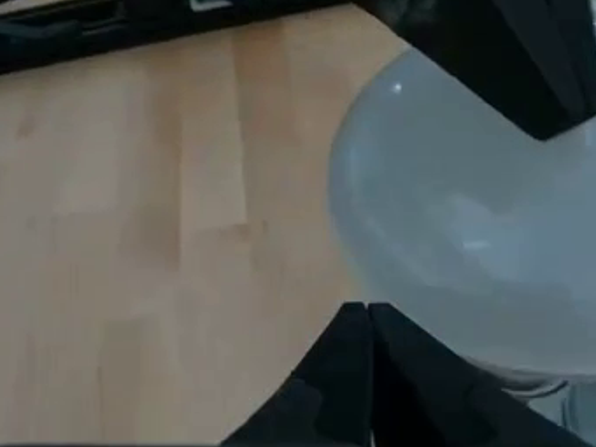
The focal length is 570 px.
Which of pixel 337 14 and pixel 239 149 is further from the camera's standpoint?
pixel 337 14

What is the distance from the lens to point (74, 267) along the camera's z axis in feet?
1.125

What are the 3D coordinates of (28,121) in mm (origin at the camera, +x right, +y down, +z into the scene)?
(-208, -79, 445)

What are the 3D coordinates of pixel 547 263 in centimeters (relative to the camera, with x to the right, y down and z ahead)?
(4.7, 0.8, 10.7)

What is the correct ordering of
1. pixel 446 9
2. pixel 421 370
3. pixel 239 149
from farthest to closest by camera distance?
1. pixel 239 149
2. pixel 446 9
3. pixel 421 370

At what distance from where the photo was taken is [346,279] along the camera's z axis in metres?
0.307

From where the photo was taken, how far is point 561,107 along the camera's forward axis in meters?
0.098

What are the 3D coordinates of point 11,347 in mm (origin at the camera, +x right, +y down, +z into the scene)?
(-156, 68, 313)

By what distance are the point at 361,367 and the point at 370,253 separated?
4.2 cm

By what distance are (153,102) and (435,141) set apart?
0.354 meters

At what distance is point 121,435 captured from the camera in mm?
271

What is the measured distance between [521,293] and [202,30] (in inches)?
17.20

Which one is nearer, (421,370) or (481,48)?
(421,370)

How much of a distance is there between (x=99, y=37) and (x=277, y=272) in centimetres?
29.3

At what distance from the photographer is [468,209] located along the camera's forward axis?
11.2cm

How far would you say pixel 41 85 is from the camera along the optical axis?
1.560 ft

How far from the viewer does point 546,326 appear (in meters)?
0.107

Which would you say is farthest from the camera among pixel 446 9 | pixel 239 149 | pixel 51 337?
pixel 239 149

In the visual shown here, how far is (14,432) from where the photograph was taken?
280 millimetres

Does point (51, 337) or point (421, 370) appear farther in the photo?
point (51, 337)

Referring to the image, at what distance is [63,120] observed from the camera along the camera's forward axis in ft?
1.445

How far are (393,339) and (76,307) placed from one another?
0.906ft

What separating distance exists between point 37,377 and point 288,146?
0.664ft
